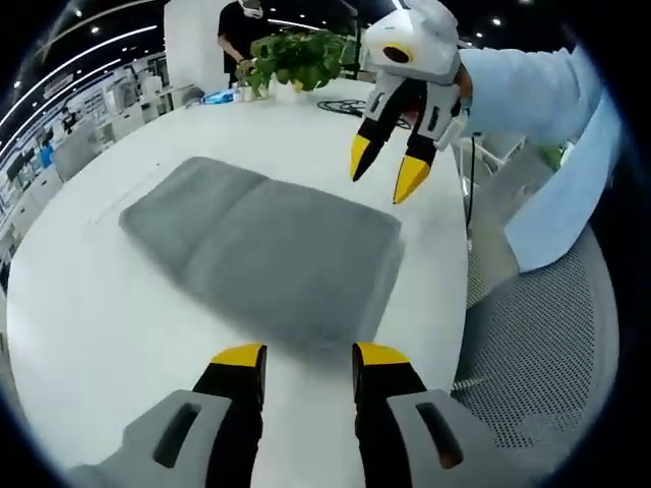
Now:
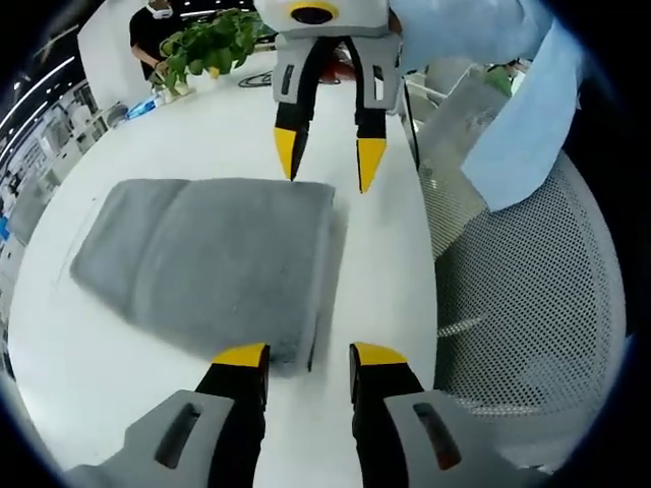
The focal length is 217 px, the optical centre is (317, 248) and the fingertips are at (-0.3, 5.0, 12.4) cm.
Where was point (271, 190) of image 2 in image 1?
[346, 208]
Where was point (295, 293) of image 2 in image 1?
[353, 303]
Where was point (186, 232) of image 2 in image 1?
[260, 222]
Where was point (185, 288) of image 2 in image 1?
[250, 271]
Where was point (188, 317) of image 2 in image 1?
[248, 298]
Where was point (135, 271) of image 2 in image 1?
[197, 242]
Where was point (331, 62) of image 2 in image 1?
[415, 104]
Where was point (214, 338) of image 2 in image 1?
[269, 322]
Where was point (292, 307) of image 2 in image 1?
[349, 314]
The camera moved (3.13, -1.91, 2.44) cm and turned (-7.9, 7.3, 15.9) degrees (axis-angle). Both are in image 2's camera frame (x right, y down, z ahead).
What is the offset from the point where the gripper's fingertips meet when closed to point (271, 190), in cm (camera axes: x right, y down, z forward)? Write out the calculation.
Same point in image 1: (346, 208)
Lens distortion: too large to triangulate
Depth ≈ 21.0 cm
Right of the camera ≈ -4.7 cm
Down from the camera ≈ -5.8 cm
Offset = (right, down, depth) - fingertips = (-4.7, -5.8, 21.0) - (-0.3, 5.0, 12.4) = (-4.4, -10.8, 8.6) cm
Between the fingers? no
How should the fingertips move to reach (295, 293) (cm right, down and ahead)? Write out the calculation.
Same point in image 1: (353, 303)
Lens distortion: small
With the camera's turn undone = (353, 303) rotated by (7.9, -7.3, -15.9) degrees = (334, 264)
Disparity in x = 334 - 295 = 39 px
Pixels from centre = 334 - 317 = 17 px
Depth = (focal length · move right - pixels from centre · move ahead) / disparity = (217 · 3.13 - 17 · 2.44) / 39 = (679.21 - 41.48) / 39 = 637.73 / 39 = 16.4 cm
Right of the camera = (x - centre x) · depth / focal length = (295 - 317) · 16.4 / 217 = -1.7 cm
Down from the camera = (y - centre y) · depth / focal length = (293 - 248) · 16.4 / 217 = 3.4 cm
Offset = (right, down, depth) - fingertips = (-1.7, 3.4, 16.4) - (-0.3, 5.0, 12.4) = (-1.4, -1.6, 4.0) cm
Between the fingers? no
